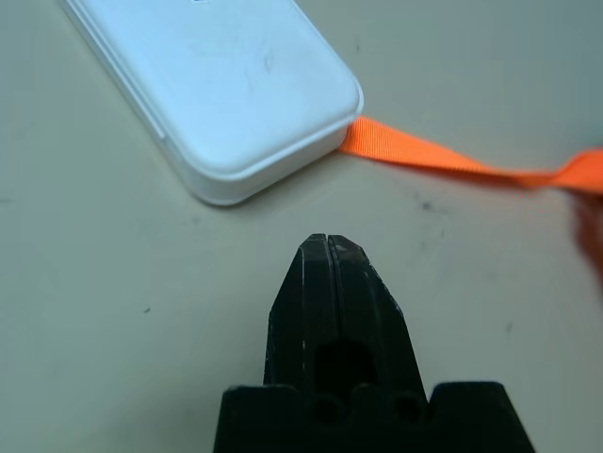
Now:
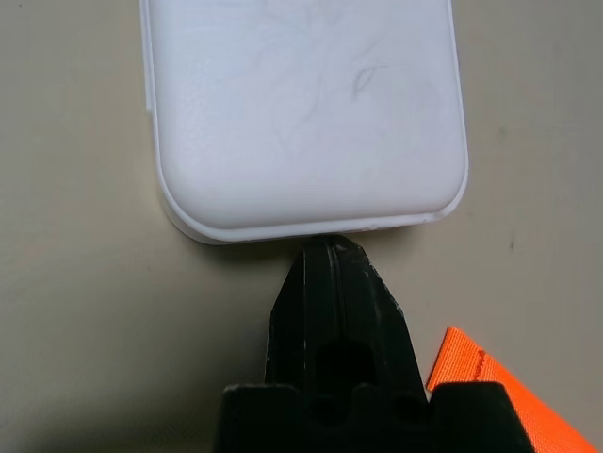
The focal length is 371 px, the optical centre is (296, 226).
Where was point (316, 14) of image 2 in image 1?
out of view
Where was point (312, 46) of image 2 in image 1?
out of view
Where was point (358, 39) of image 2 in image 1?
out of view
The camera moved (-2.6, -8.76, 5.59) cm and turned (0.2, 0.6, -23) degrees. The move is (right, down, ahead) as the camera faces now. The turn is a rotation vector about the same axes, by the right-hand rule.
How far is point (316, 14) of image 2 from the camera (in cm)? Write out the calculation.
In image 1: out of view, so can't triangulate
Estimated depth ≈ 9.8 cm
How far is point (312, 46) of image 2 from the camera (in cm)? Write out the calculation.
In image 1: out of view, so can't triangulate
Estimated depth ≈ 9.6 cm
